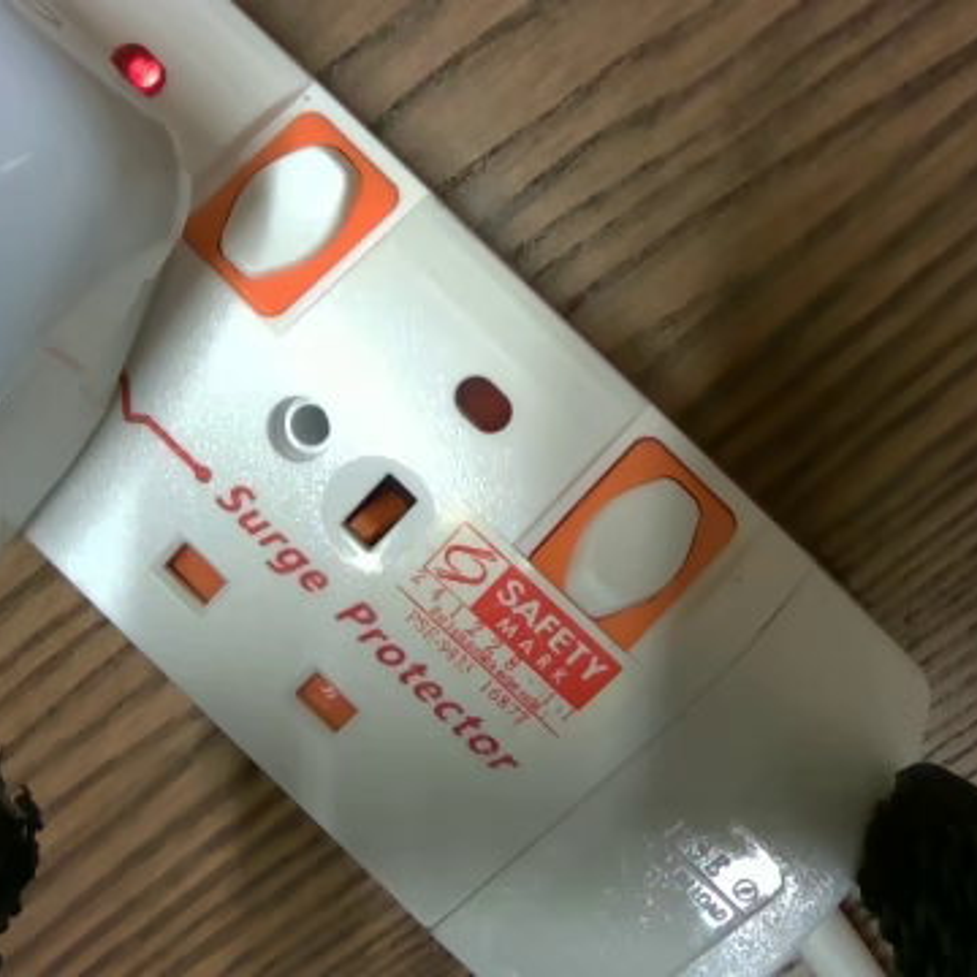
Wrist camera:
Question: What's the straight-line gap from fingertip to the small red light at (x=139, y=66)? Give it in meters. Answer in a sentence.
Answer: The gap between the jaw tips and the small red light at (x=139, y=66) is about 0.090 m.

